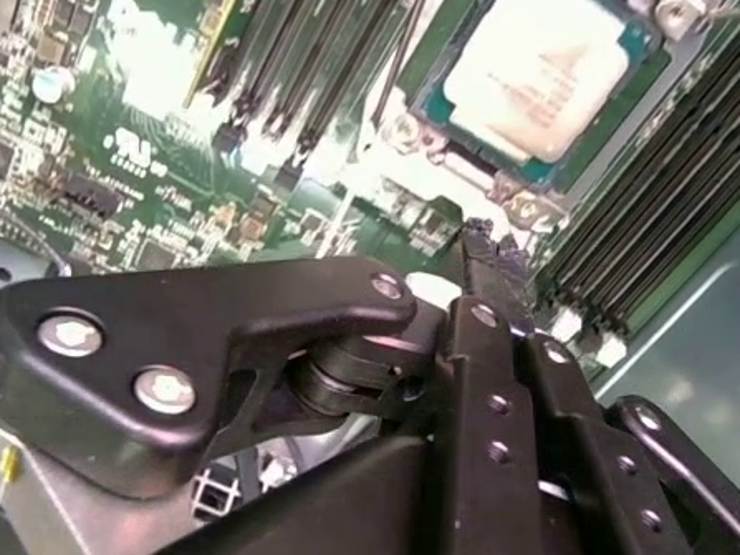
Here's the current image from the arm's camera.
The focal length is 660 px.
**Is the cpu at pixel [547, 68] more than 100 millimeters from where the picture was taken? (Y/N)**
Y

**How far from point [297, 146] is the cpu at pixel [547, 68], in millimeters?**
78 millimeters

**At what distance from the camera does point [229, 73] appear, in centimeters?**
19.9 centimeters

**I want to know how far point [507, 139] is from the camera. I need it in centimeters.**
20.0 centimeters

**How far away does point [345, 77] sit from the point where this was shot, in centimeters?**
20.0 centimeters

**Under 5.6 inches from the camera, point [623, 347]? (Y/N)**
N

